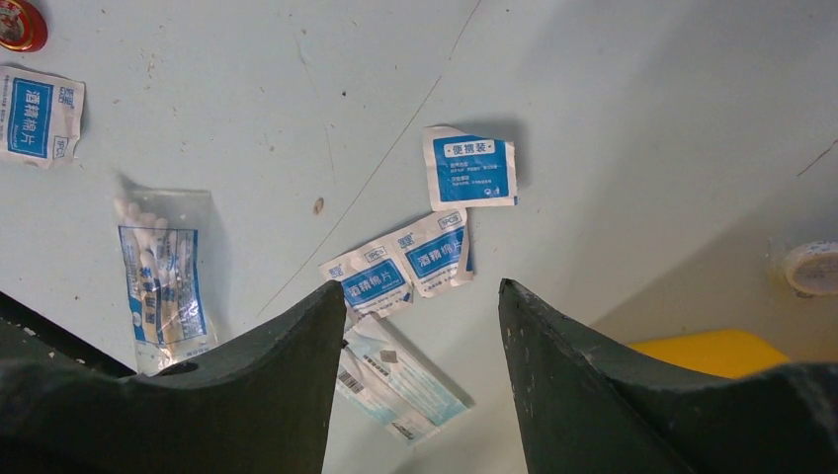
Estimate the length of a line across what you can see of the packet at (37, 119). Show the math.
Real size ~ 4.8 cm
Edge pixels: (32, 164), (43, 74)
Size in pixels = sqrt((43 - 32)**2 + (164 - 74)**2) = 91 px
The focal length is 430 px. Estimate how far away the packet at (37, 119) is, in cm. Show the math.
Distance from the camera = focal length * real size / size in pixels = 430 * 4.8 / 91 = 22.7 cm
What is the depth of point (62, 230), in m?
0.258
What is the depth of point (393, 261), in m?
0.261
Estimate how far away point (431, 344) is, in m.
0.282
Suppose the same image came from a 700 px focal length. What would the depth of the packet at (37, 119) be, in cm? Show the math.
Distance from the camera = focal length * real size / size in pixels = 700 * 4.8 / 91 = 36.9 cm
